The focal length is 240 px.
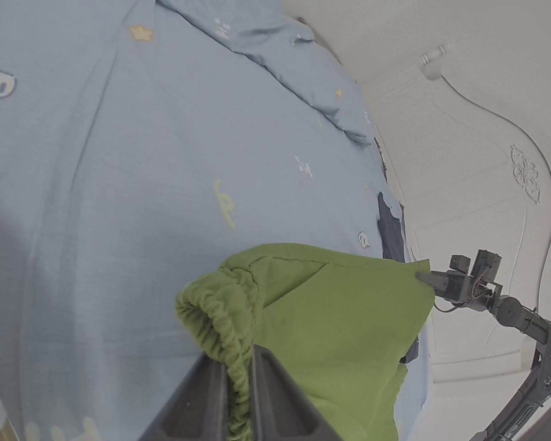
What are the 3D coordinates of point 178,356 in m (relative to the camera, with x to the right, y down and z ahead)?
(-0.067, 0.100, 0.146)

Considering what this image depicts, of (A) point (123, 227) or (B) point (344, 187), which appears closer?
(A) point (123, 227)

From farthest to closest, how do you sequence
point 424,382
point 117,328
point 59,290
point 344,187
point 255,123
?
point 424,382 → point 344,187 → point 255,123 → point 117,328 → point 59,290

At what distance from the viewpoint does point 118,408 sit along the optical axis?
101 millimetres

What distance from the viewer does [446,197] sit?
0.86m

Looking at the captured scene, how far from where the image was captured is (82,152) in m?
0.13

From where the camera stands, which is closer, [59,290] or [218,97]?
[59,290]

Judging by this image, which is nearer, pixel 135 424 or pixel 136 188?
pixel 135 424

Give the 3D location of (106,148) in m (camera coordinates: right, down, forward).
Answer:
(-0.129, -0.058, 0.150)

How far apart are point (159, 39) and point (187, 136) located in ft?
0.51

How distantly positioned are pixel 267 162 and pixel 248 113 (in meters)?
0.08

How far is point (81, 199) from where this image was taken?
126 mm

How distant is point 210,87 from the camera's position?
0.898 feet

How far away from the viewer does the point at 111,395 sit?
0.334 ft

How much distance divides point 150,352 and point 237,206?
15.9 cm

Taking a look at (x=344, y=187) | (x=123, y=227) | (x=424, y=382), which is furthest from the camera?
(x=424, y=382)

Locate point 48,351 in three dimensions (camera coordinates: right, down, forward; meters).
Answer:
(-0.125, 0.075, 0.084)

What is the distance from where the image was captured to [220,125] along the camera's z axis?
264 millimetres

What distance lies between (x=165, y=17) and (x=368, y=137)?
68.6 cm

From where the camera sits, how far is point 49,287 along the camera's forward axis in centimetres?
9.6

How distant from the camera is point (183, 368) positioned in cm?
14.5

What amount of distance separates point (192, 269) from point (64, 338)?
0.348 ft

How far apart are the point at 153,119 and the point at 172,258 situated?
0.436ft
